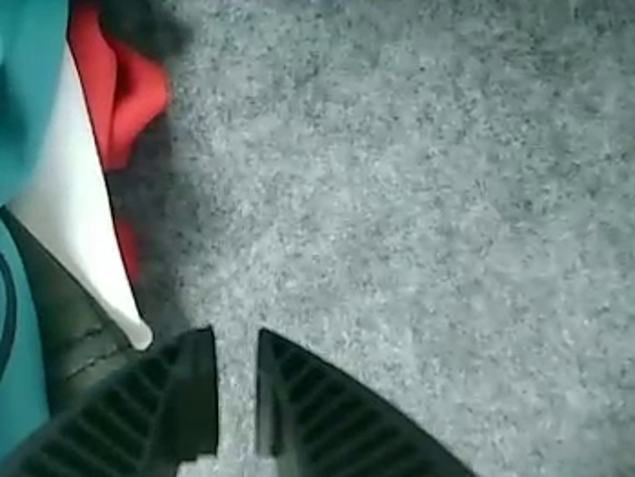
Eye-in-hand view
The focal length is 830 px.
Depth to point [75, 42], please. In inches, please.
6.2 inches
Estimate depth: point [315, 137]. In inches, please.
7.7 inches
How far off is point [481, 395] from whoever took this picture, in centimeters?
21.1 centimeters
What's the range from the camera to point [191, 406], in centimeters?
12.1 centimeters
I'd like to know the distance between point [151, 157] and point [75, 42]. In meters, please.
0.039 meters
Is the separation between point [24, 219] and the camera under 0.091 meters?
No
